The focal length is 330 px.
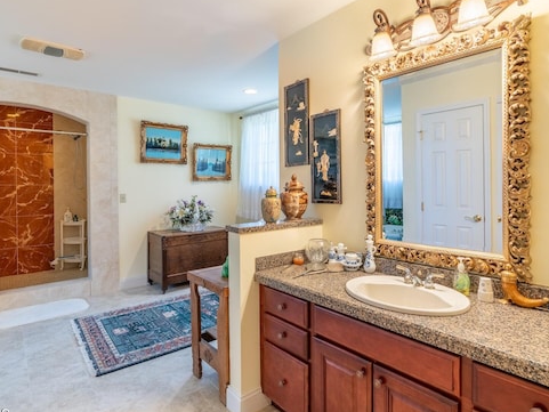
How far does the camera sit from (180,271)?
4.17 meters

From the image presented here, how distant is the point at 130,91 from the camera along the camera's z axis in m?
3.91

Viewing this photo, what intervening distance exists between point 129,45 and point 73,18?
46 cm

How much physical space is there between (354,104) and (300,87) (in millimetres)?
496

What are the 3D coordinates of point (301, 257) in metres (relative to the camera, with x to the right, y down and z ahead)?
(0.18, 0.33, 2.12)

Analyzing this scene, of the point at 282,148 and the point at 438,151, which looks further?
the point at 282,148

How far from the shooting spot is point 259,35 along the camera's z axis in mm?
2433

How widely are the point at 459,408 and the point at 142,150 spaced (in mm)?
4194

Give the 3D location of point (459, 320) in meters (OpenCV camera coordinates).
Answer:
(0.69, 0.42, 1.24)

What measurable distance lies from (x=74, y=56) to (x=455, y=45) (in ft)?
9.41

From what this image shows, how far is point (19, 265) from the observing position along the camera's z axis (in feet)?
15.3

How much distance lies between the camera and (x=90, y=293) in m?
4.02

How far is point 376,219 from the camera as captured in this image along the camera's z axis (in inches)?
75.8

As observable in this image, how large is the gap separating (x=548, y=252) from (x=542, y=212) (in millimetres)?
164

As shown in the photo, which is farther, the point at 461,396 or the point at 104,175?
the point at 104,175

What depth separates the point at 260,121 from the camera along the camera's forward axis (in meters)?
4.50

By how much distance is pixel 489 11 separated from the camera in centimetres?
143

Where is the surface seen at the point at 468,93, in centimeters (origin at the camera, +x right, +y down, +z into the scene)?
(92, -54, 154)

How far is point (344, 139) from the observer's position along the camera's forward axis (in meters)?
2.11

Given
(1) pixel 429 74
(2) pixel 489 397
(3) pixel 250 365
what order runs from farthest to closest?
1. (3) pixel 250 365
2. (1) pixel 429 74
3. (2) pixel 489 397

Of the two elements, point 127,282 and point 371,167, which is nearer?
point 371,167

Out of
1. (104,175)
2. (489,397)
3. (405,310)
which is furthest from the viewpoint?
(104,175)

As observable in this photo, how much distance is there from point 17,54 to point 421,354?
3.62m
